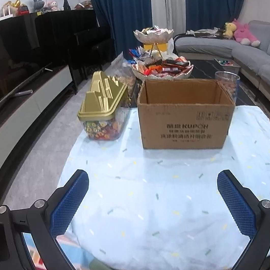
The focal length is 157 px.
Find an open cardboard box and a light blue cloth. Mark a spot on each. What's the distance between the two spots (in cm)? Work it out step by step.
Open cardboard box: at (184, 117), depth ≈ 36.0 cm
Light blue cloth: at (169, 189), depth ≈ 34.2 cm
Difference across the image ≈ 17.3 cm
Depth difference = 36.0 - 34.2 = 1.8 cm
Straight-line distance = √(difference across the image² + depth difference²) = √(17.3² + 1.8²) = 17.4 cm
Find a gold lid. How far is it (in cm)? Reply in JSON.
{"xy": [102, 108], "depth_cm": 42.7}
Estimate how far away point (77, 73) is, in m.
1.872
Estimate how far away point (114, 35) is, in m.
2.330
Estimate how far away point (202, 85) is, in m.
0.454
